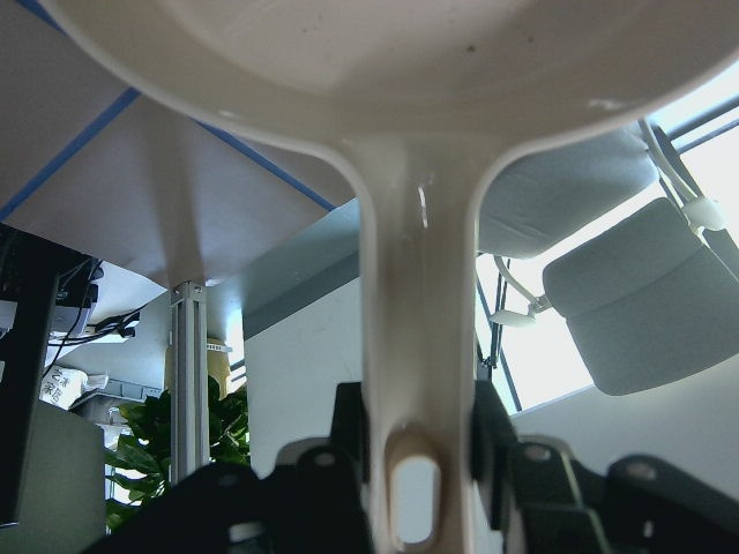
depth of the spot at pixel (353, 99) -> About 7.2 inches.
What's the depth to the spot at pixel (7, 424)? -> About 22.4 inches.
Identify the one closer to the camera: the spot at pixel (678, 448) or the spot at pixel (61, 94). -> The spot at pixel (61, 94).
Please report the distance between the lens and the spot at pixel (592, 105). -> About 6.2 inches.
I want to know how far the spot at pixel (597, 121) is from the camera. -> About 5.7 inches.
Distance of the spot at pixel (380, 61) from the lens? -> About 7.1 inches.
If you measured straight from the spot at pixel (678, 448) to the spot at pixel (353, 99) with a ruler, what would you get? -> About 69.5 inches.
